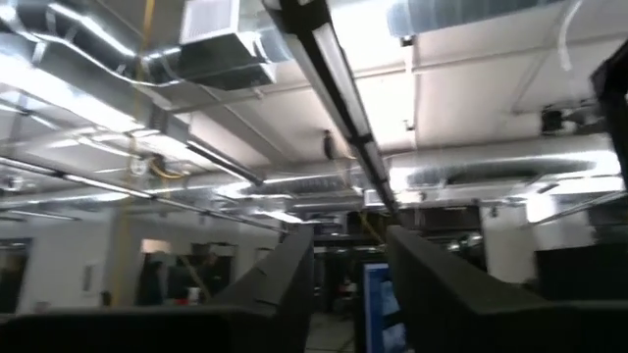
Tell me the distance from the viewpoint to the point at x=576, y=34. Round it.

Around 246 cm.

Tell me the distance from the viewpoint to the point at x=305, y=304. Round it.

Around 8 cm.

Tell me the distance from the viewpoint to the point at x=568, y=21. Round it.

Around 231 cm.

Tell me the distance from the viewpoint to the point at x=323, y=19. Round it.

Around 121 cm.

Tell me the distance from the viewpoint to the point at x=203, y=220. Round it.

Around 514 cm.

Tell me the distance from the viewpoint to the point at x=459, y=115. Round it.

Around 361 cm.

